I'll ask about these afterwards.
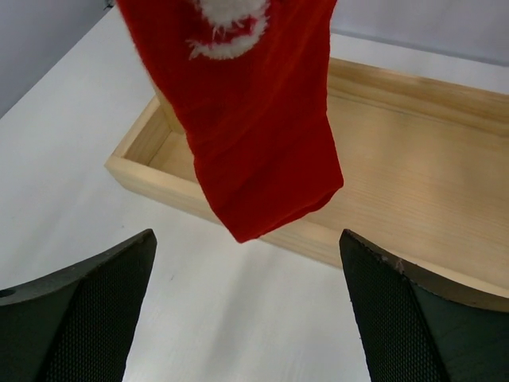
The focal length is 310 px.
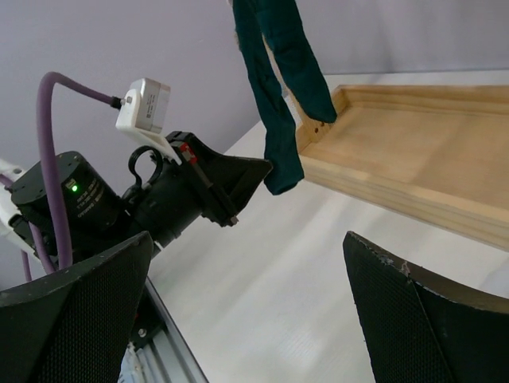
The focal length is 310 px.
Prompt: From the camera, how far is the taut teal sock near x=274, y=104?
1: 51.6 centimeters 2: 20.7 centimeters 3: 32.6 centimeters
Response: 3

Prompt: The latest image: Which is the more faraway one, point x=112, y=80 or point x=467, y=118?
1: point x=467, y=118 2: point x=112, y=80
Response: 2

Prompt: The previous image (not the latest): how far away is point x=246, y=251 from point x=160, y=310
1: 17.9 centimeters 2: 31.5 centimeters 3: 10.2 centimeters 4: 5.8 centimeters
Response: 3

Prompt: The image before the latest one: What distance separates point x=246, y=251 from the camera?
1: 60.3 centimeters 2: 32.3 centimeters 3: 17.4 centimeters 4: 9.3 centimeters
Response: 2

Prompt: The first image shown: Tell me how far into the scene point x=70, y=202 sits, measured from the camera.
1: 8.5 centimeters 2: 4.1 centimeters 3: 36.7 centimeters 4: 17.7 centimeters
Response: 3

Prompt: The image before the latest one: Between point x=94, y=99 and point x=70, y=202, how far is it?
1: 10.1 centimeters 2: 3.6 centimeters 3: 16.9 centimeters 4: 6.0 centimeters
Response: 3

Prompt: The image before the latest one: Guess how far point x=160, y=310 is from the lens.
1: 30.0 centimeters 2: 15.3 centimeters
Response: 1

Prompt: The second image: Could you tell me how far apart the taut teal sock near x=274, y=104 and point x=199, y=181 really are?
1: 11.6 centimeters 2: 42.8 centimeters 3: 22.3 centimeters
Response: 1

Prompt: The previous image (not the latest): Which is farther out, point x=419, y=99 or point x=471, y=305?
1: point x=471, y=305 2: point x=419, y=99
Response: 2

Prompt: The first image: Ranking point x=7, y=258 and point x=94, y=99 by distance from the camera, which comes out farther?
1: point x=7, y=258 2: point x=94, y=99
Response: 2

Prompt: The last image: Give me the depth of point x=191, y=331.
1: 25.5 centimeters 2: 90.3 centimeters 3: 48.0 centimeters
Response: 3

